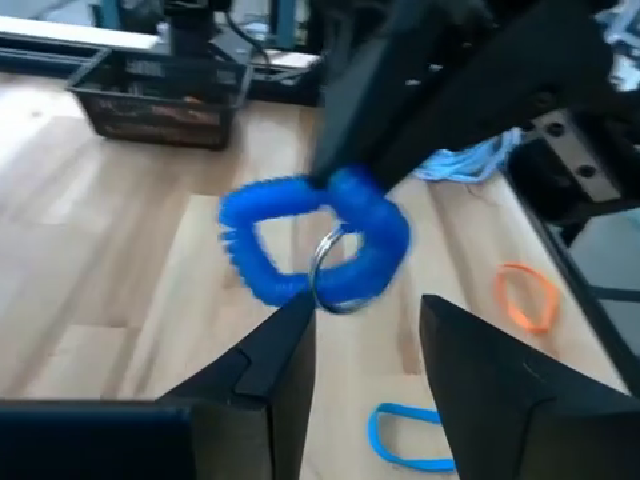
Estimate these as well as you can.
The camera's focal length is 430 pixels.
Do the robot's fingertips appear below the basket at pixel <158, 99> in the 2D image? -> Yes.
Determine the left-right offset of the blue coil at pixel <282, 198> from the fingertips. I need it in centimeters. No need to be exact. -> 2 cm to the left, more or less.
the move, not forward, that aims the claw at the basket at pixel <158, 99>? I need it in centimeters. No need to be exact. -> 17 cm to the left and 5 cm up in the tool frame.
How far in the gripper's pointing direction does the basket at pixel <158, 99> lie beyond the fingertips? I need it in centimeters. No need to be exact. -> 32 cm forward.
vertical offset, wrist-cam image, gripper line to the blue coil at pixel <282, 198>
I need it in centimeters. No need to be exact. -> 3 cm up in the tool frame.
